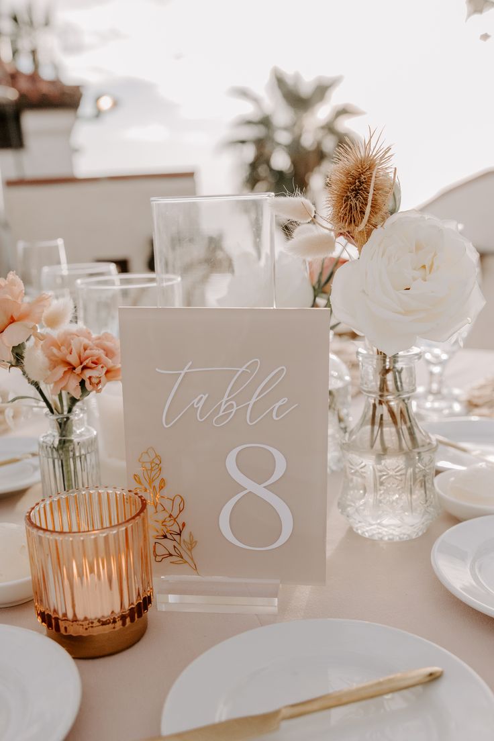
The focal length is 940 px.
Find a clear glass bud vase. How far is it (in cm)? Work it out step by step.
Location: (388, 454)
Endpoints: (386, 355), (390, 539)
Span in pixels = √((390 − 386)² + (539 − 355)²) = 184 px
Actual span ≈ 12.9 cm
Distance from the camera = focal length × actual span / span in pixels = 940 × 12.9 / 184 = 65.9 cm
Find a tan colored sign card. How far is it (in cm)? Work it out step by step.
Location: (229, 437)
Endpoints: (207, 311), (256, 577)
Span in pixels = √((256 − 207)² + (577 − 311)²) = 270 px
Actual span ≈ 17.0 cm
Distance from the camera = focal length × actual span / span in pixels = 940 × 17.0 / 270 = 59.2 cm
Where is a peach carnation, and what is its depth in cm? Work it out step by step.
Location: (80, 360)
Endpoints: (47, 360), (119, 360)
Span in pixels = 119 − 47 = 72 px
Actual span ≈ 4.7 cm
Distance from the camera = focal length × actual span / span in pixels = 940 × 4.7 / 72 = 61.4 cm
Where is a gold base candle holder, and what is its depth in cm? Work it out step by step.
Location: (91, 568)
Endpoints: (85, 488), (99, 656)
Span in pixels = √((99 − 85)² + (656 − 488)²) = 169 px
Actual span ≈ 9.5 cm
Distance from the camera = focal length × actual span / span in pixels = 940 × 9.5 / 169 = 52.8 cm
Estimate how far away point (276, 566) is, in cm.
59.1
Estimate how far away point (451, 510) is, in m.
0.671
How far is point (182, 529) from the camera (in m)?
0.595
